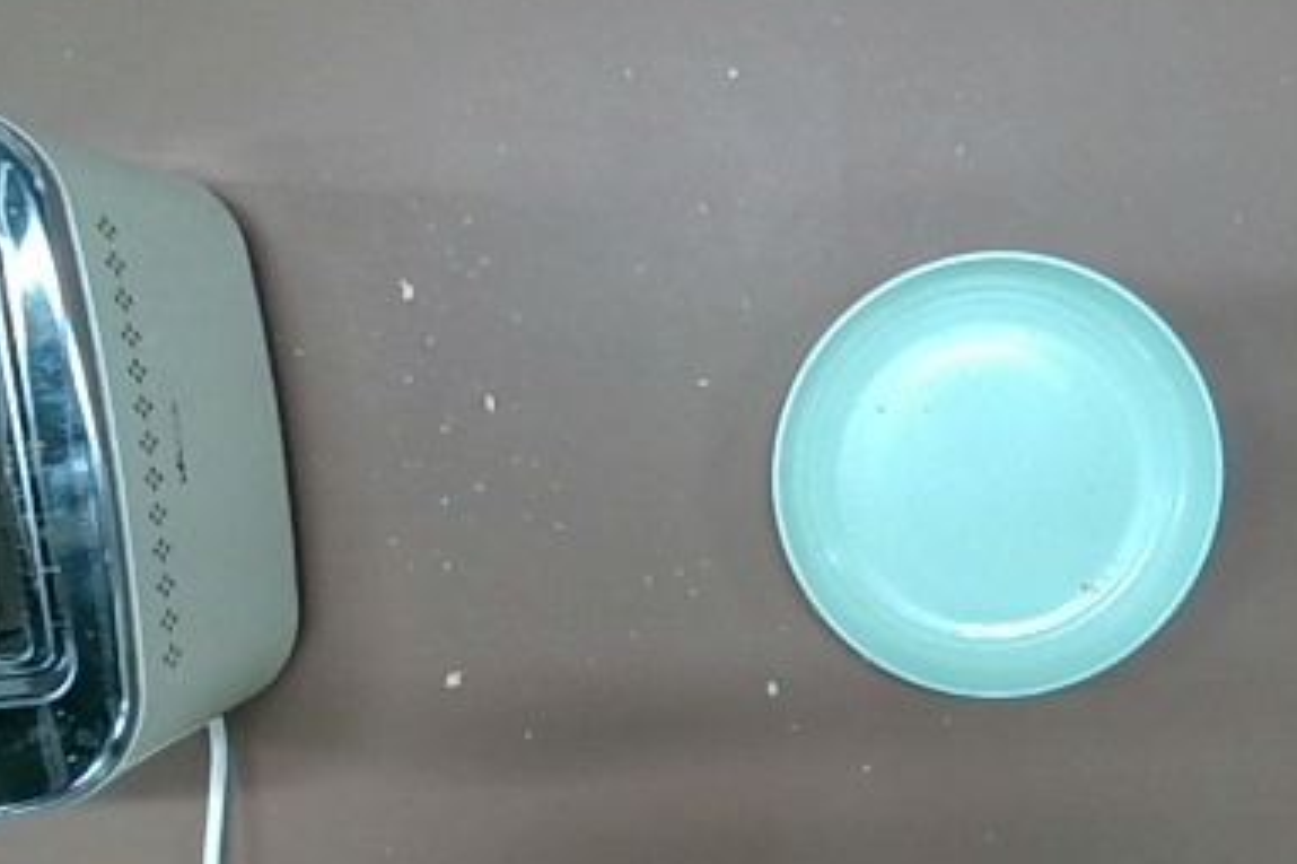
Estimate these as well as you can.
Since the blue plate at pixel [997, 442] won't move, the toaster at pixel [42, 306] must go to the right in the image to meet it.
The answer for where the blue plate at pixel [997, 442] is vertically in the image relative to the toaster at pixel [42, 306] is down.
